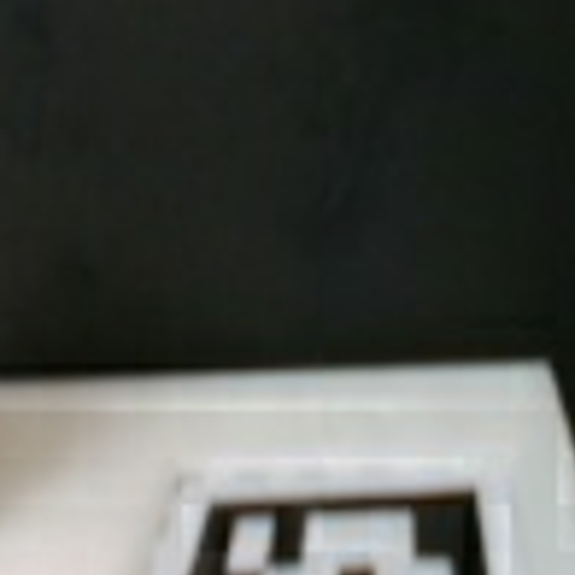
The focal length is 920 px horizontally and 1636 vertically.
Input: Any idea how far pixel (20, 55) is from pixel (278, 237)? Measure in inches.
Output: 1.0 in
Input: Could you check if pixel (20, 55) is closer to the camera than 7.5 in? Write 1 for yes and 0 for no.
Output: 1
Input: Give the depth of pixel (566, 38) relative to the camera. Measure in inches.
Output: 3.2 in
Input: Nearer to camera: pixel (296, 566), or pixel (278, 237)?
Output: Pixel (296, 566)
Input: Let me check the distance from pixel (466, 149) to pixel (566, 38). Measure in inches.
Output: 0.4 in
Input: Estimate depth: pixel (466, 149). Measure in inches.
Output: 3.3 in
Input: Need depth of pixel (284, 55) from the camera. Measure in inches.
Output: 3.4 in
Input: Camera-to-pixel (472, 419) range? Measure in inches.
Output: 3.0 in
